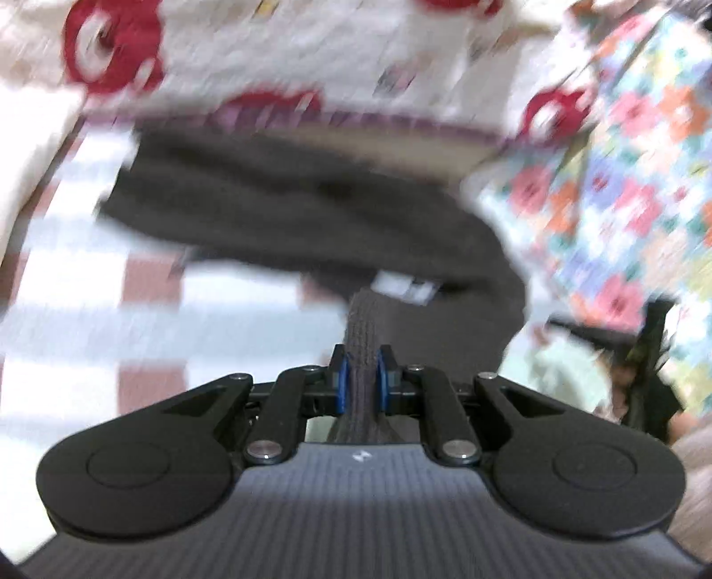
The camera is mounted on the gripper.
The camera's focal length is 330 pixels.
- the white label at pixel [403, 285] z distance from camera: 18 inches
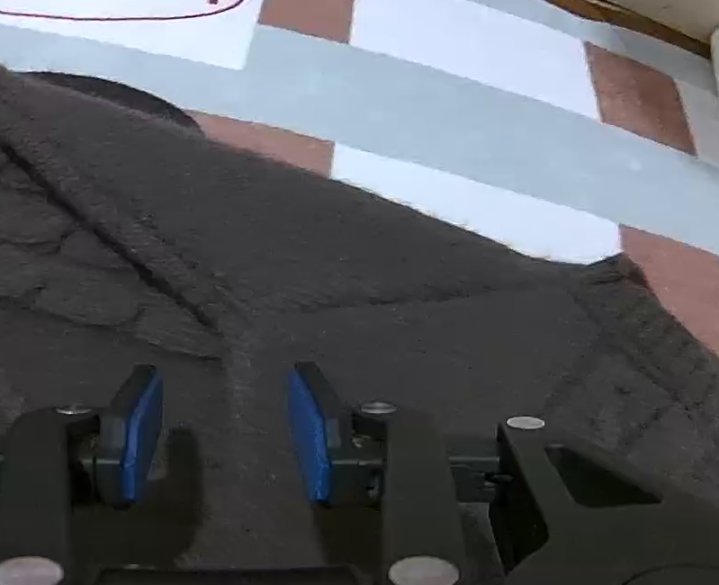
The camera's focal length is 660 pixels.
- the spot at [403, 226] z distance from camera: 9 inches
